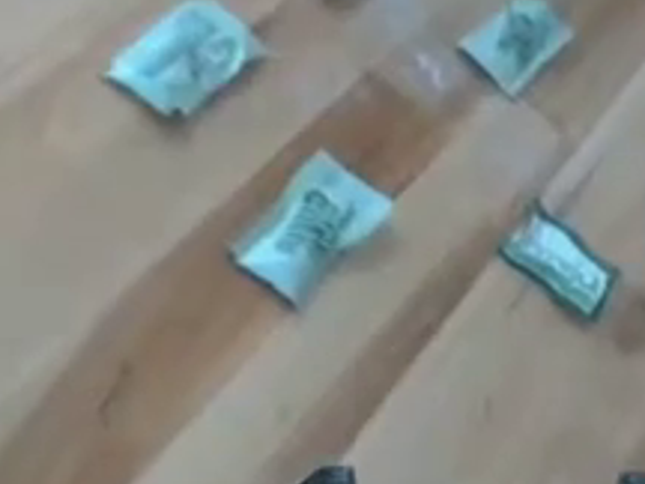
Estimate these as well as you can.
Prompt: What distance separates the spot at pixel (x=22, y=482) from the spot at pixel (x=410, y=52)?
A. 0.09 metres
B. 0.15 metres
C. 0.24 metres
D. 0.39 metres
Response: C

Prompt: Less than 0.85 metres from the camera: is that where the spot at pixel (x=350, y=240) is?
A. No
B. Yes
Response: B

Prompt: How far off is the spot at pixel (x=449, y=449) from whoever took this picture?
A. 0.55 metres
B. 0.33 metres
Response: B

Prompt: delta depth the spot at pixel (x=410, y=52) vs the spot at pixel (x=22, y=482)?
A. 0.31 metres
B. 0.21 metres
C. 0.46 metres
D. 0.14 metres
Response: D

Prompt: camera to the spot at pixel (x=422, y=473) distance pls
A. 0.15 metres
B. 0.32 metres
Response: B

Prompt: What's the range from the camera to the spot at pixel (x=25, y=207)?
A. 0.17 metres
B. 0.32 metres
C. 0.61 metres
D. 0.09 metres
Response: B

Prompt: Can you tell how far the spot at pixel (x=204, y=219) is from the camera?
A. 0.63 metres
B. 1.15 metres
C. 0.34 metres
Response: C

